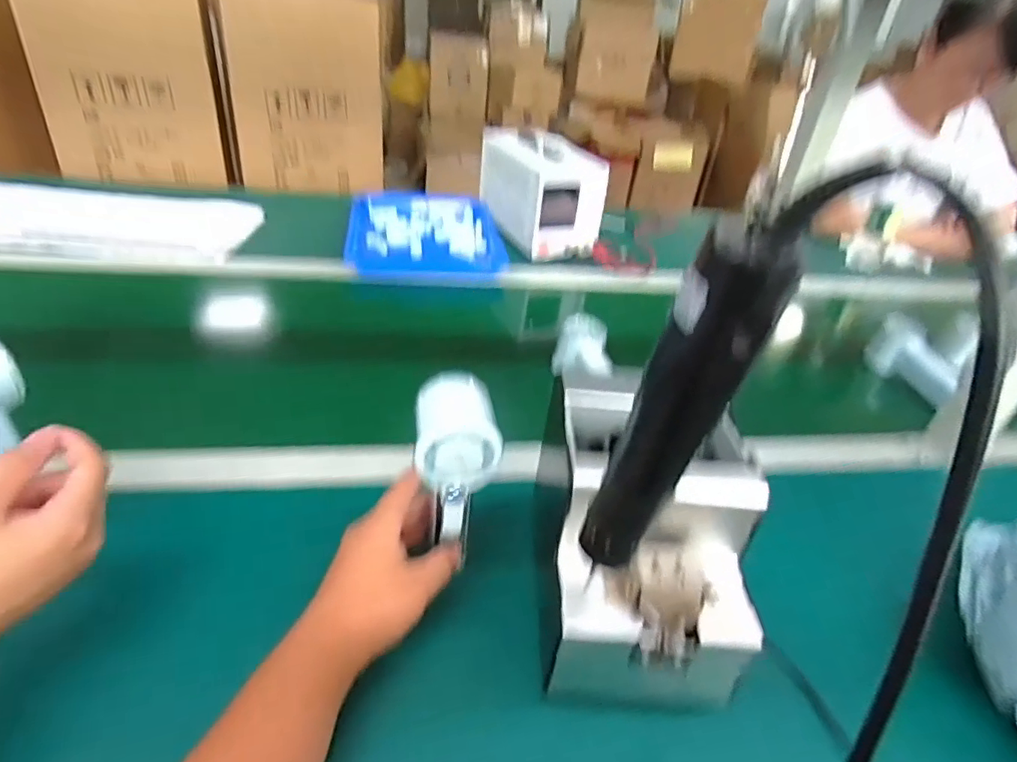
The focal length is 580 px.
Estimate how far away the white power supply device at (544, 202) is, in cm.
106.4
